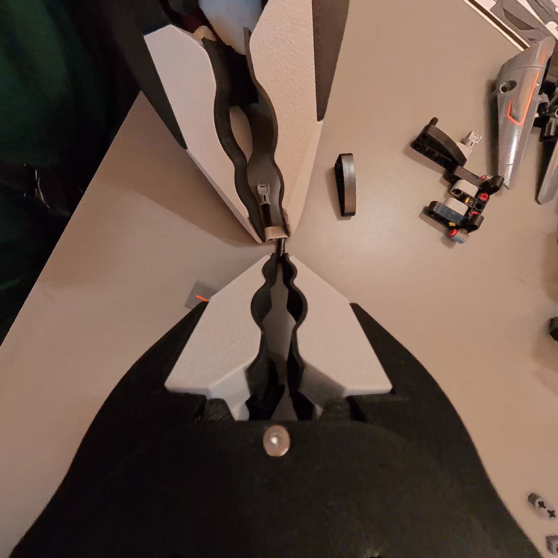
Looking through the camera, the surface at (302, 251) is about 0.158 m away.
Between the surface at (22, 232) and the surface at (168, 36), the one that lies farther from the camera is the surface at (22, 232).
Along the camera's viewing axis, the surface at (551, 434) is 0.152 m out.
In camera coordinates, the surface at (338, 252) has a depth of 0.159 m.
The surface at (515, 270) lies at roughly 0.165 m from the camera.
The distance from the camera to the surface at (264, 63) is 0.094 m.
